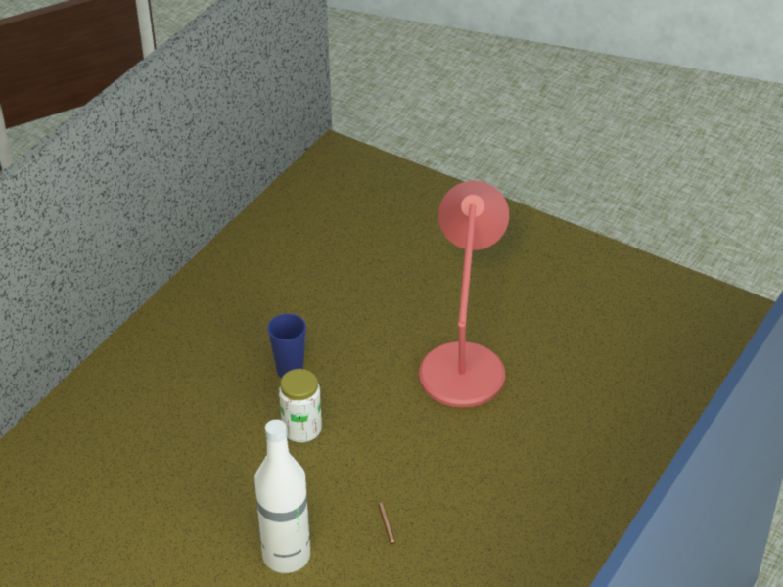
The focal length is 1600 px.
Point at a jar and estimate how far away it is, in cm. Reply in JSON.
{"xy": [300, 405], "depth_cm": 264.3}
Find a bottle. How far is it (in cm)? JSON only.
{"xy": [282, 505], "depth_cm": 240.1}
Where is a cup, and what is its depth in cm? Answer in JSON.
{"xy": [288, 341], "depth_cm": 273.9}
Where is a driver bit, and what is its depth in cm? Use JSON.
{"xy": [387, 523], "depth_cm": 257.5}
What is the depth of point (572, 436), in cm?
271.8
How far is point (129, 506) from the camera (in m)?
2.616
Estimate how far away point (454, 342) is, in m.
2.857
